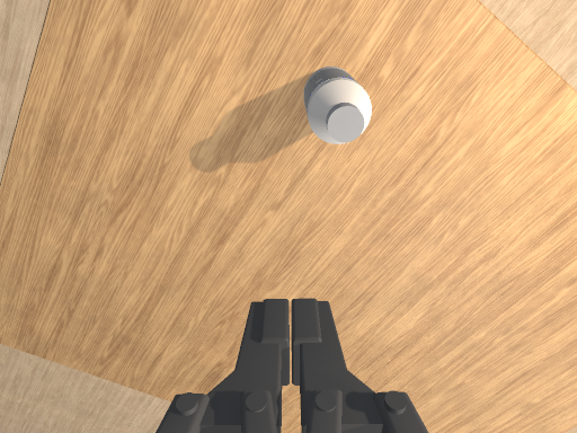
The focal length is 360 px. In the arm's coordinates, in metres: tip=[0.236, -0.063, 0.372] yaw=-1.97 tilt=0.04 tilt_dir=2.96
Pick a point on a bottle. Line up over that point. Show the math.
Bottle: pixel (336, 105)
Going straight down, the gripper lands at: (285, 98)
Error right in the picture ~ 0.041 m
Error up in the picture ~ 0.017 m
Picture right, in the arm's axes = (cos(yaw), sin(yaw)) = (cos(-1.97), sin(-1.97)) = (-0.389, -0.921)
Picture up, in the arm's axes = (-sin(yaw), cos(yaw)) = (0.921, -0.389)
Move = error right * picture right + error up * picture up = 0.041 * (-0.389, -0.921) + 0.017 * (0.921, -0.389) = (0.000, -0.044) m
Target = tip + move = (0.236, -0.063) + (0.000, -0.044) = (0.236, -0.107) m
Distance to move = sqrt(0.000**2 + (-0.044)**2) = 0.044 m
Lined up already (within 0.02 m)? 0.044 >= 0.02, so no
